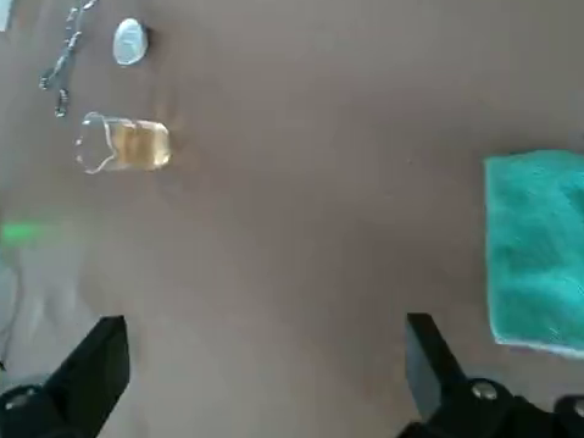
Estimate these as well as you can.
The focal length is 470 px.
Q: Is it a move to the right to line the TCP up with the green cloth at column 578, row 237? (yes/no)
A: yes
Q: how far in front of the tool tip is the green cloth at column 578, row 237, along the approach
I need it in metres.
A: 0.175
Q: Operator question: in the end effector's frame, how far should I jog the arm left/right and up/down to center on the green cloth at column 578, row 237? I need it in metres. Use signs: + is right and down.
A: [0.207, 0.027]
